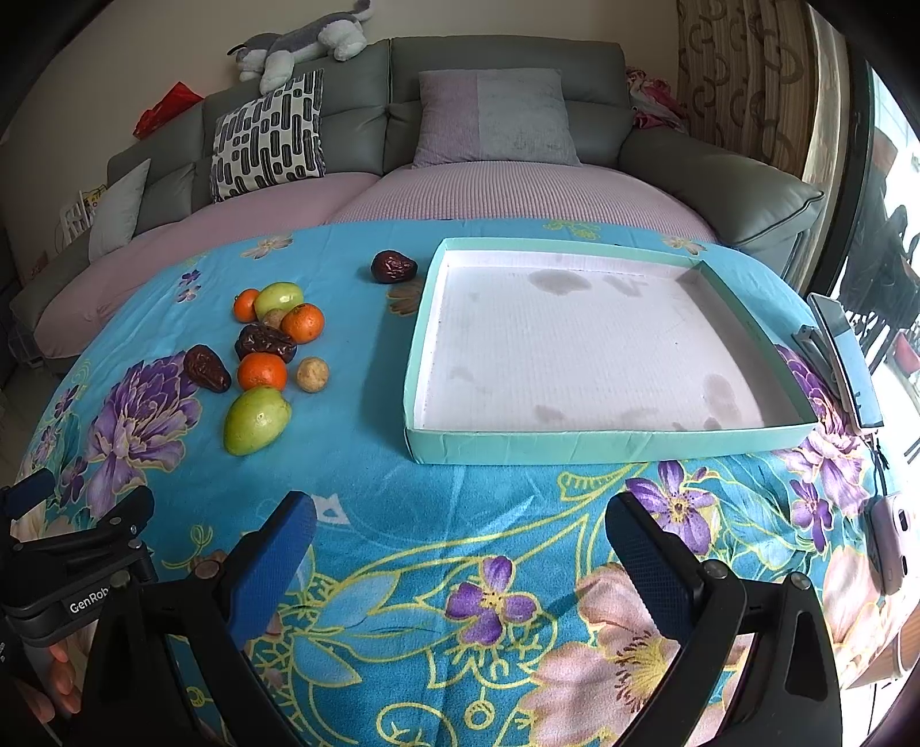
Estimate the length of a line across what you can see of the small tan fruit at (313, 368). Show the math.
Actual span ≈ 2.4 cm
Edges: (307, 391), (317, 357)
Apparent span = √((317 − 307)² + (391 − 357)²) = 35 px
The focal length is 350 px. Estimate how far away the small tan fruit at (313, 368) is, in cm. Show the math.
Depth = focal length × actual span ÷ apparent span = 350 × 2.4 ÷ 35 = 24.0 cm
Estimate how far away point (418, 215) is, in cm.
50.6
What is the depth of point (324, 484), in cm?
18.4
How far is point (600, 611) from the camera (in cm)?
13.2
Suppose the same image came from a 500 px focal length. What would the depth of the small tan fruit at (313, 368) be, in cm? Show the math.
Depth = focal length × actual span ÷ apparent span = 500 × 2.4 ÷ 35 = 34.3 cm
